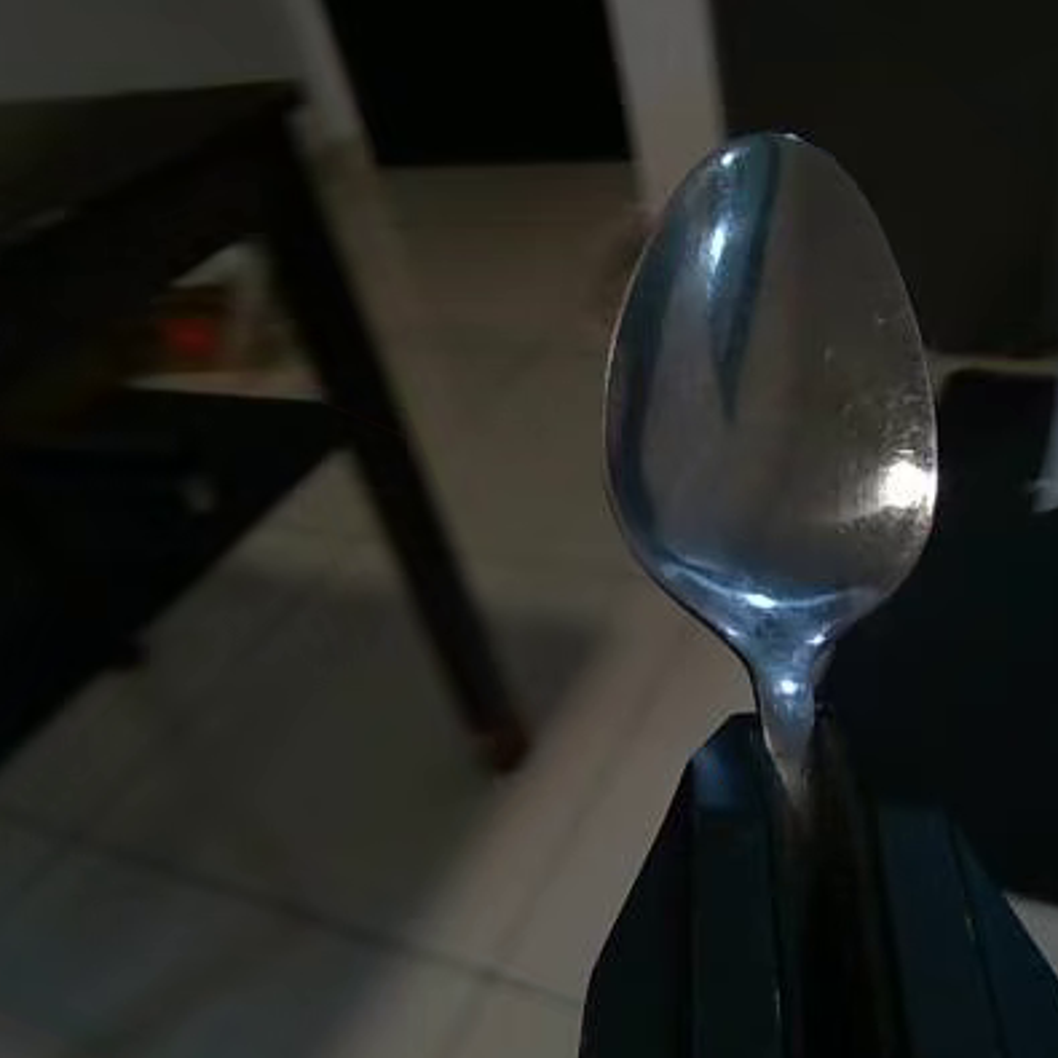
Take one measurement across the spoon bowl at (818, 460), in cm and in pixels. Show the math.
True size: about 3.9 cm
Opposite edges: (606, 460), (936, 460)
Size in pixels = 936 - 606 = 330 px
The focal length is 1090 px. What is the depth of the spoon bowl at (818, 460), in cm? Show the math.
Depth = focal length * true size / size in pixels = 1090 * 3.9 / 330 = 12.9 cm
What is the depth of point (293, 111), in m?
0.766
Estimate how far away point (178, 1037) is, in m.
0.933
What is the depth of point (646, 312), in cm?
12.6
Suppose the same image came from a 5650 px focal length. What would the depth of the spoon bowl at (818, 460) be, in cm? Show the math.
Depth = focal length * true size / size in pixels = 5650 * 3.9 / 330 = 66.8 cm
